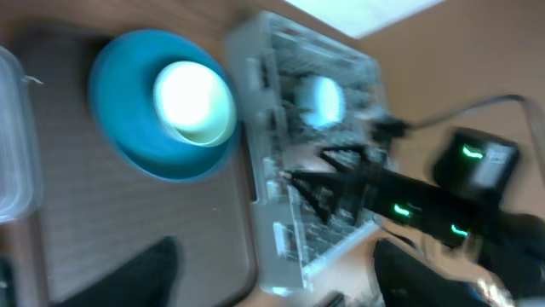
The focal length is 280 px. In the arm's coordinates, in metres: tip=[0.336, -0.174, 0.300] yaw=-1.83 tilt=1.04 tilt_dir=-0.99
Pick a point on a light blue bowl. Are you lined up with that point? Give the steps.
Light blue bowl: at (137, 55)
Where the gripper would land if lowered vertically: (59, 228)
Offset right in the image ≈ 0.046 m
Offset up in the image ≈ 0.223 m
Image right, in the arm's axes = (cos(yaw), sin(yaw)) = (cos(-1.83), sin(-1.83)) = (-0.256, -0.967)
Image up, in the arm's axes = (-sin(yaw), cos(yaw)) = (0.967, -0.256)
Move = offset right * image right + offset up * image up = 0.046 * (-0.256, -0.967) + 0.223 * (0.967, -0.256) = (0.204, -0.102) m
Goal = tip + move = (0.336, -0.174) + (0.204, -0.102) = (0.540, -0.276) m
Length of the move = sqrt(0.204^2 + (-0.102)^2) = 0.228 m
Lined up (within 0.02 m)? 0.228 >= 0.02, so no
